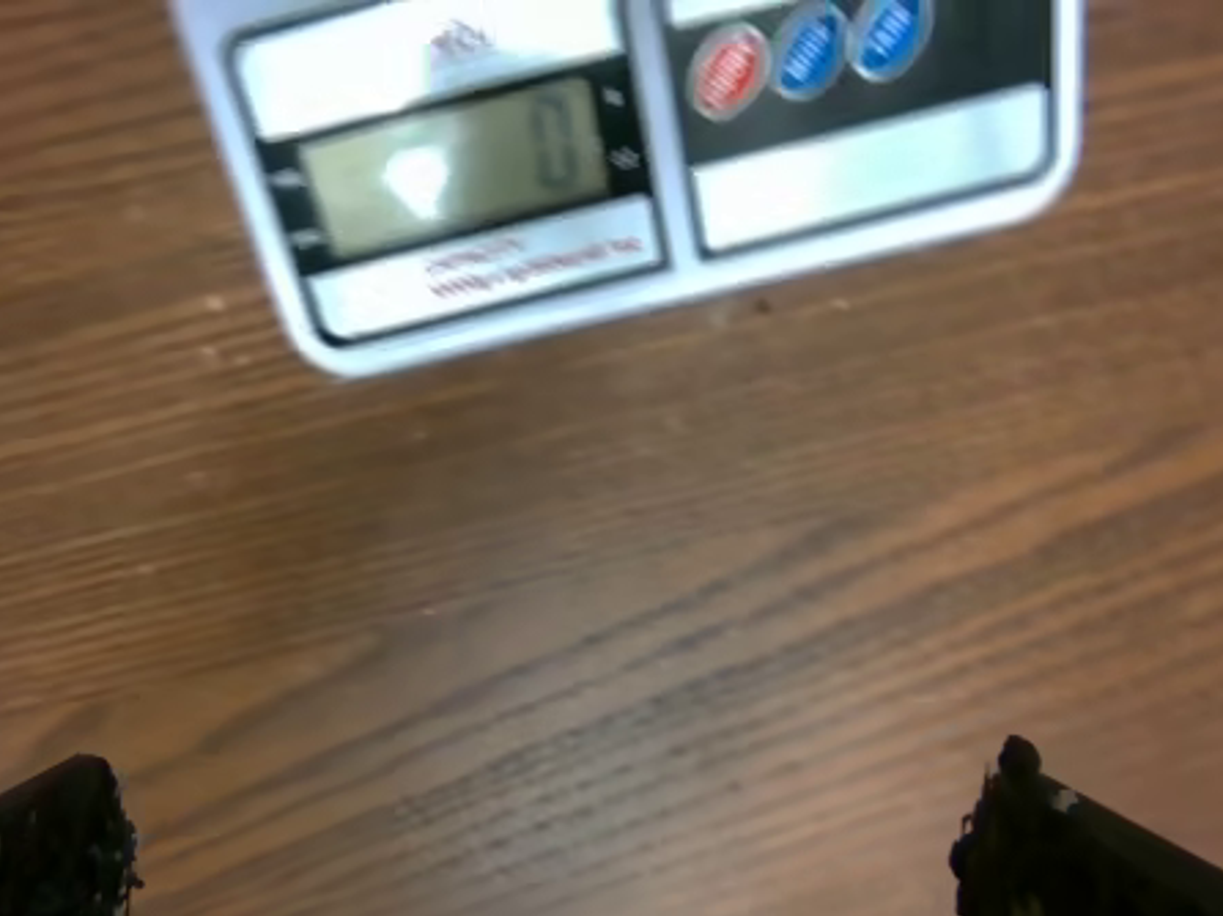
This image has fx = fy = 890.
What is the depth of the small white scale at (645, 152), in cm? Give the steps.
True span ~ 15.3 cm
Edges: (234, 189), (1065, 189)
Span in pixels = 1065 - 234 = 831 px
Depth = focal length * true span / span in pixels = 890 * 15.3 / 831 = 16.4 cm
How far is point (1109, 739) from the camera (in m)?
0.22
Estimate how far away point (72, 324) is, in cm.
18.2
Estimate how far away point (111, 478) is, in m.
0.19
